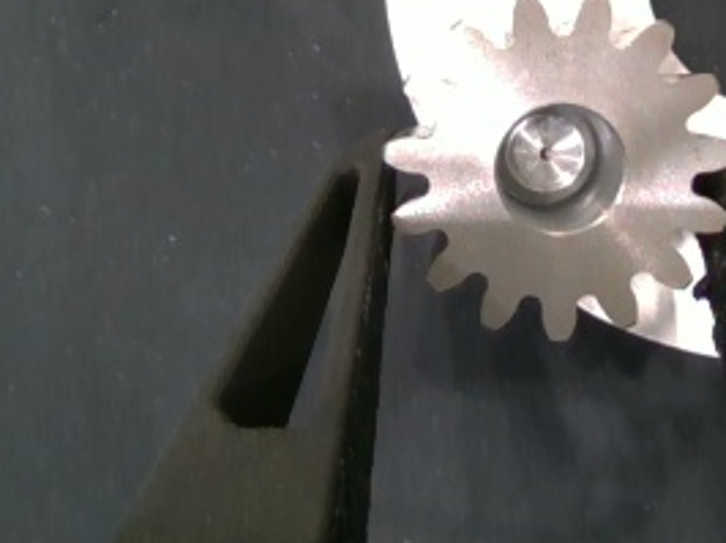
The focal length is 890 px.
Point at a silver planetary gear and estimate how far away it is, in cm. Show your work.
Pixel: (558, 154)
Opposite edges: (458, 282), (673, 43)
Span in pixels = sqrt((673 - 458)^2 + (282 - 43)^2) = 321 px
True span: about 3.8 cm
Distance from the camera = focal length * true span / span in pixels = 890 * 3.8 / 321 = 10.5 cm
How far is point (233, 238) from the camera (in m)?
0.16
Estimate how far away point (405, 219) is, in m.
0.11
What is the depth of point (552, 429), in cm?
16.4
